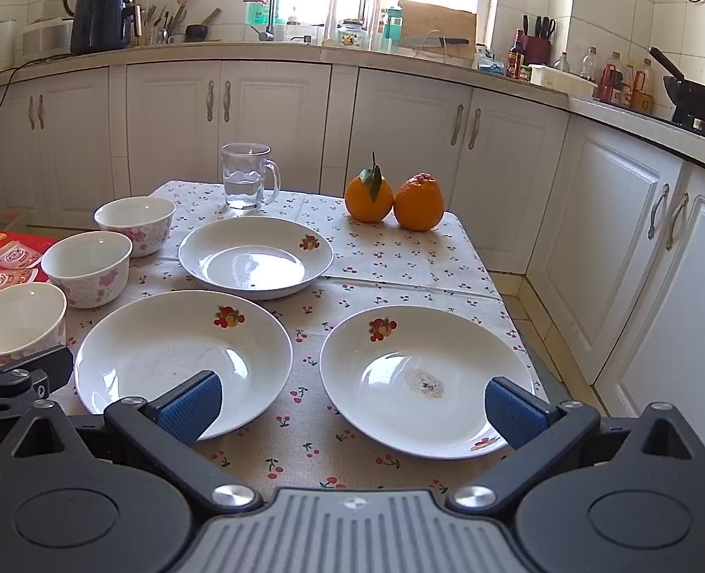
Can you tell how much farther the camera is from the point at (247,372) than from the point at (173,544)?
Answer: About 29.3 centimetres further away.
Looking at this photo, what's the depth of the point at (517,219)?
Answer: Roughly 144.5 centimetres from the viewpoint.
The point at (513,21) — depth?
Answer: Looks like 145.5 centimetres.
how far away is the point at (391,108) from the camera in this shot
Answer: Approximately 125.2 centimetres.
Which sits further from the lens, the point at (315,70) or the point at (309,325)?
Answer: I'd go with the point at (315,70).
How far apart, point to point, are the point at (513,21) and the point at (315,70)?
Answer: Best guess: 100.9 centimetres.
